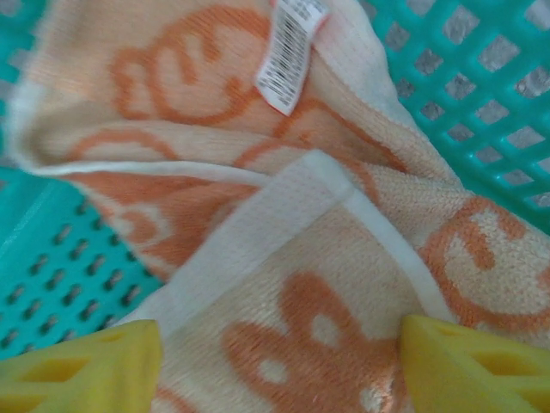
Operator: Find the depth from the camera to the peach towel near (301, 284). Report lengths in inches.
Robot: 3.6 in
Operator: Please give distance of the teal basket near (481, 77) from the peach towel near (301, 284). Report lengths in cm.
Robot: 7.0 cm
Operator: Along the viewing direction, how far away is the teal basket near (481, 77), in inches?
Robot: 3.2 in
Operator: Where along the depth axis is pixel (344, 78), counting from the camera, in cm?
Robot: 9.2 cm
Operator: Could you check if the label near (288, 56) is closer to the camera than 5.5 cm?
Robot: Nope
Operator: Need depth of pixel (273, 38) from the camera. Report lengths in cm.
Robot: 9.7 cm
